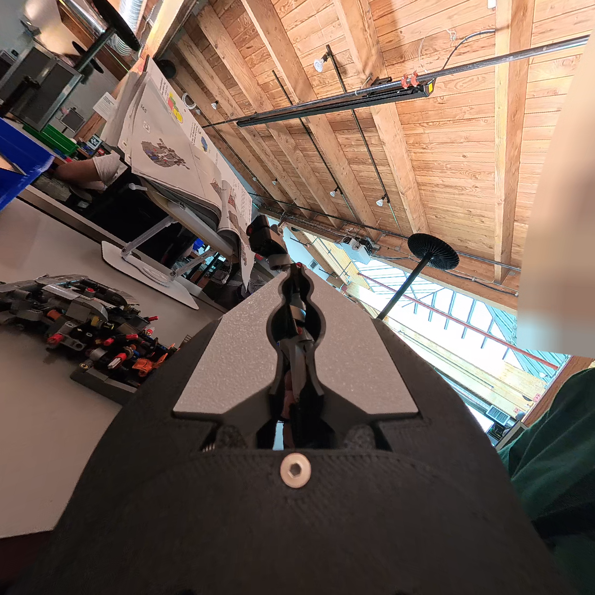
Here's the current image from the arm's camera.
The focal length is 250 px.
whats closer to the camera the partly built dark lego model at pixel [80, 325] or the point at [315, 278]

point at [315, 278]

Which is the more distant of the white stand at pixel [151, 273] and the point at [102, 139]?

white stand at pixel [151, 273]

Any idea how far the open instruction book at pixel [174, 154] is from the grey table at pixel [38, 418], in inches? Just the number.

20.1

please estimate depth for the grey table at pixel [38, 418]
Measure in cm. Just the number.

16.2

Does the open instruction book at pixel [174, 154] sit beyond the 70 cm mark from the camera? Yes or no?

no

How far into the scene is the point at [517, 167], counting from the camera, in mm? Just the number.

2561

